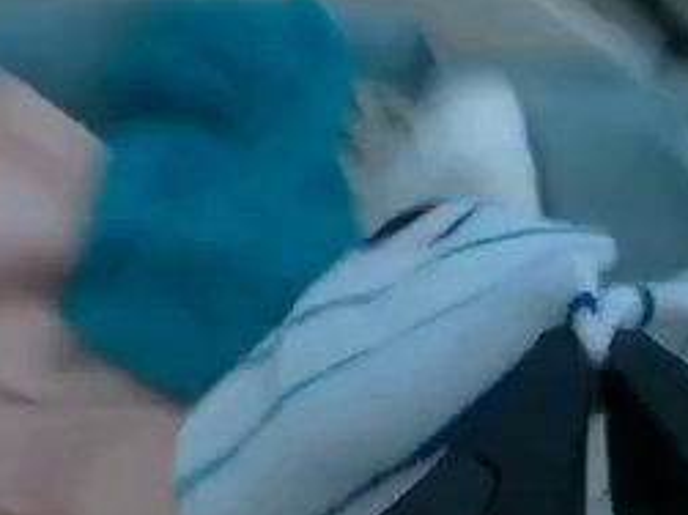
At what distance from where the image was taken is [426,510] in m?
0.064

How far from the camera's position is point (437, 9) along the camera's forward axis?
391 mm

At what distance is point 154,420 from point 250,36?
4.38 inches

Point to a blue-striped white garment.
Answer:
(420, 357)

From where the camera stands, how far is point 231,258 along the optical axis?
21.2 centimetres

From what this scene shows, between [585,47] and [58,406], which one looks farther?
[585,47]

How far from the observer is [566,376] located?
0.087 m

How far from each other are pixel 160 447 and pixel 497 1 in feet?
0.787

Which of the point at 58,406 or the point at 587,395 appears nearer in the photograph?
the point at 587,395

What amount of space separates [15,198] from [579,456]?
0.632 ft

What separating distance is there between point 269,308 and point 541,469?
5.62 inches

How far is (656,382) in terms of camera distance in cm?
8.5

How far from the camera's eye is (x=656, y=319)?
113 millimetres

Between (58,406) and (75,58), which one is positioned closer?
(58,406)

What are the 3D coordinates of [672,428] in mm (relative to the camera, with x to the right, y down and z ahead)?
(29, 15, 74)

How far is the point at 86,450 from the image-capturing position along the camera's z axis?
211mm

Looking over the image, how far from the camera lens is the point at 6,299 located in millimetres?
229

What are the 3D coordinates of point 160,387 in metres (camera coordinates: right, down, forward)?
(-0.040, 0.029, 0.213)
